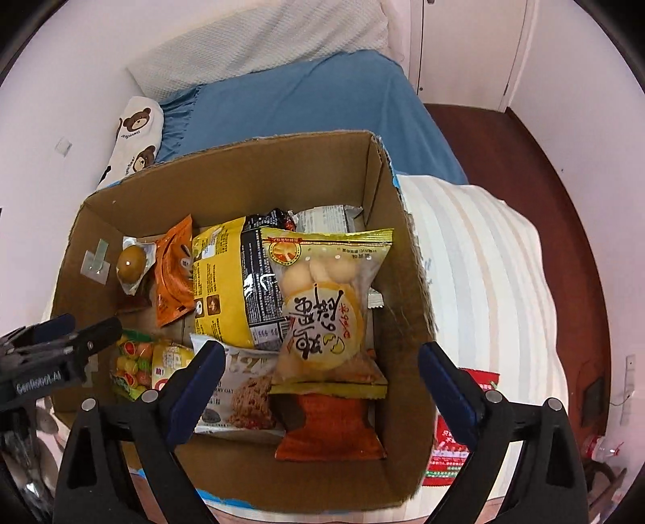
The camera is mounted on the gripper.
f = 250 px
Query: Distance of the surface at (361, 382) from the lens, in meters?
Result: 0.175 meters
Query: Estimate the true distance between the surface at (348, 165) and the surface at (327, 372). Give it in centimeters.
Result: 17.4 centimeters
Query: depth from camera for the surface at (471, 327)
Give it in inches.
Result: 9.1 inches
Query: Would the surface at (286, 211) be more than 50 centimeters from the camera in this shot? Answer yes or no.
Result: No
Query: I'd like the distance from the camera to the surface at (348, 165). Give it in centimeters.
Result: 20.8 centimeters
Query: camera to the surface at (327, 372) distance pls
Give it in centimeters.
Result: 16.8 centimeters
